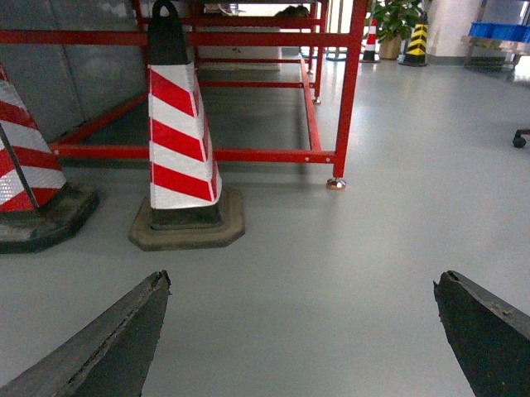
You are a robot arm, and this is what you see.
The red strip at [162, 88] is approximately 53 millimeters in width.
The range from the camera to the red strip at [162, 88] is 885 millimeters.
